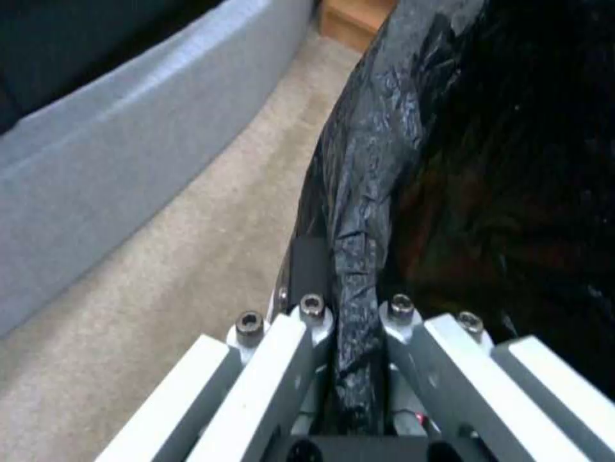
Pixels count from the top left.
pixel column 220, row 165 distance from viewpoint (cm) = 60.7
pixel column 564, row 205 vs pixel column 51, row 349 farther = pixel column 51, row 349
pixel column 228, row 307 z-depth (cm) = 48.1
3D dist pixel column 93, row 338 to pixel column 171, row 50 (cm) = 32.5
dist pixel column 228, row 307 to pixel column 564, row 205 (cm) = 41.5
distance from pixel column 163, row 314 to pixel column 220, row 165 (cm) = 24.2
